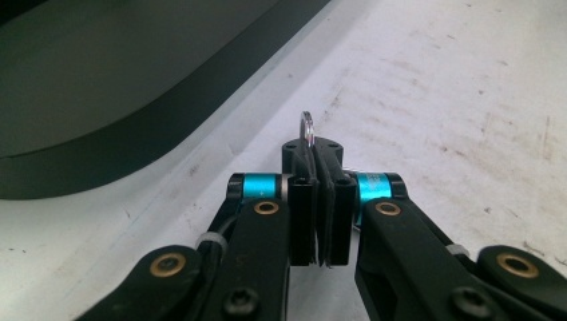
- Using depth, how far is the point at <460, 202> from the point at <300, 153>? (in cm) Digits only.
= 7.5
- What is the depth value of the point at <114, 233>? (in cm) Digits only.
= 10.6
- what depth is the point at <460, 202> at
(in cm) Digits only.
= 12.0
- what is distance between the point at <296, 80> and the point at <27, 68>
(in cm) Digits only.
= 13.4
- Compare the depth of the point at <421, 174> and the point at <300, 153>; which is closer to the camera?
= point at <300, 153>
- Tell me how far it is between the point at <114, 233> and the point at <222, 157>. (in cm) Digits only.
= 5.0
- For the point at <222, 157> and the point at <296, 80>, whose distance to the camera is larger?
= point at <296, 80>
